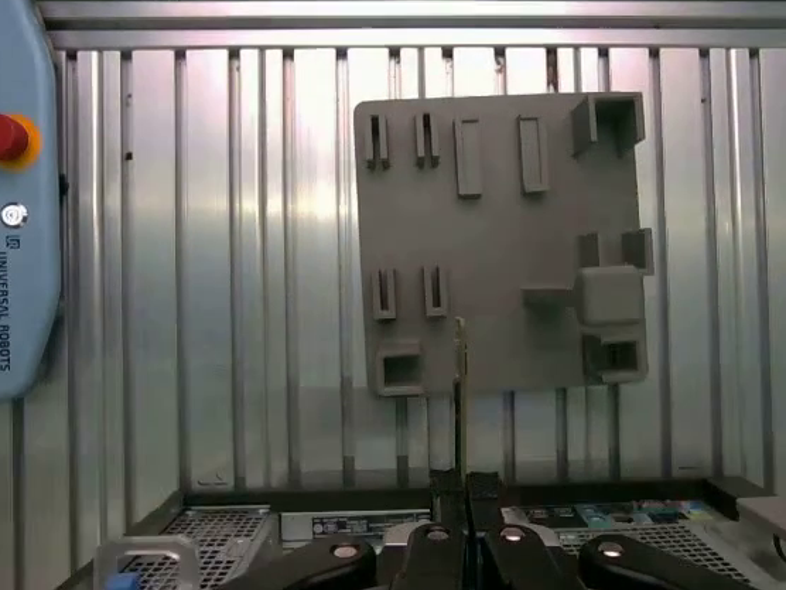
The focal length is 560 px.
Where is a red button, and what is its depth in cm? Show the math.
Position in the image: (0, 135)
Edges: (2, 115), (2, 160)
Size in pixels = 160 - 115 = 45 px
Physical size ≈ 2.9 cm
Depth = focal length × physical size / size in pixels = 560 × 2.9 / 45 = 36.1 cm
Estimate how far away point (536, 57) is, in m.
0.42
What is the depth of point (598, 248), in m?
0.38
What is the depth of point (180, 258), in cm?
41.3
